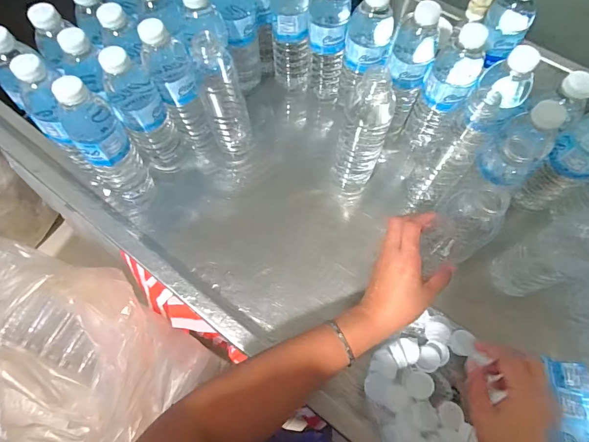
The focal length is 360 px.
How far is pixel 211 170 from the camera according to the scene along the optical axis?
60.9 cm

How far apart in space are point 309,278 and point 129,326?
1.557 feet

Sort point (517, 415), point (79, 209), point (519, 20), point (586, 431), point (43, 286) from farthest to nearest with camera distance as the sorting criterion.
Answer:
point (43, 286) > point (79, 209) > point (519, 20) > point (586, 431) > point (517, 415)

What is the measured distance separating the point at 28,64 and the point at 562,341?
0.750 m

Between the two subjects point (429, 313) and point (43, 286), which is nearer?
point (429, 313)

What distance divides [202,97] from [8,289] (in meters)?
0.633

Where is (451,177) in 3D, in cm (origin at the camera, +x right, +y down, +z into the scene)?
(23.2, -6.5, 53.3)

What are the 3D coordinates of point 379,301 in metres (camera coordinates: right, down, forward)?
(0.094, 0.089, 0.399)

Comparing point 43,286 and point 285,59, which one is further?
point 43,286

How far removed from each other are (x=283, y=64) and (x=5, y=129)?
0.480 m

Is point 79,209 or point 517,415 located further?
point 79,209

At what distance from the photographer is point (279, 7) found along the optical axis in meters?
0.523

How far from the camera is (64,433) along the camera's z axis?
0.964 m

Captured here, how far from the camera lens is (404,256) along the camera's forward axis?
39.4 centimetres

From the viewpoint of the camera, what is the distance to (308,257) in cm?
55.0

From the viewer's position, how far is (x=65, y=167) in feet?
1.912

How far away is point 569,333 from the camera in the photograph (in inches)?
19.06

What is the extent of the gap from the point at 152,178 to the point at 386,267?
0.397m

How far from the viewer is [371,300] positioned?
40.3cm

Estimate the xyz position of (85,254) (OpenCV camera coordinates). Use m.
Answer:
(-0.871, 0.137, 1.502)

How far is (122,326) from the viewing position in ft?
2.550

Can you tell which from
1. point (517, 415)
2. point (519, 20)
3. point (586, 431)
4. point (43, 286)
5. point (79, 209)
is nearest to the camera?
point (517, 415)

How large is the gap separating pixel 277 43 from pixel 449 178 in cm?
34.5
